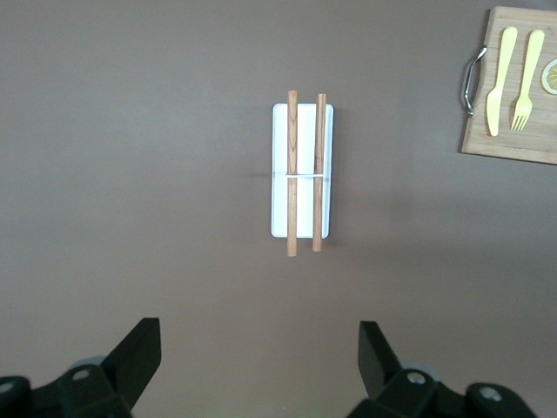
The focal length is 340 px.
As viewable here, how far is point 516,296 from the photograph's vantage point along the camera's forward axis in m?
0.64

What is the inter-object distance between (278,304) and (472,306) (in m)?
0.38

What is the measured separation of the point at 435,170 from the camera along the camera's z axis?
2.009 feet

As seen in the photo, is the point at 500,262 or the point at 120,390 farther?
the point at 500,262

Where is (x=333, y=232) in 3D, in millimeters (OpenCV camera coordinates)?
(99, 39, 639)

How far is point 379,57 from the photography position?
58.8cm

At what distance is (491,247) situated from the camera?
2.063 ft

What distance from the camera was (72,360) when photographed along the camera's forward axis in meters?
0.70

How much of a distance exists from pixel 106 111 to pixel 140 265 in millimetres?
300

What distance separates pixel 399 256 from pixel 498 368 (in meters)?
0.31

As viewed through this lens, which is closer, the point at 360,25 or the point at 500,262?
the point at 360,25

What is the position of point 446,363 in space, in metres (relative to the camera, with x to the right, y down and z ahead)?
(0.331, 0.301, 0.668)

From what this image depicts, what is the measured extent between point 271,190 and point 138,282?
1.064 ft

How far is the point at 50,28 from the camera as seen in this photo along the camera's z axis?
1.987 feet

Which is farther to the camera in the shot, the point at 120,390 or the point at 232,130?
the point at 232,130

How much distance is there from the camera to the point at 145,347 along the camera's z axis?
13.7 centimetres

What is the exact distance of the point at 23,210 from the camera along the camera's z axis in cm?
66.0

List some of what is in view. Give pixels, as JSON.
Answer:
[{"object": "white tray", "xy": [302, 222]}]
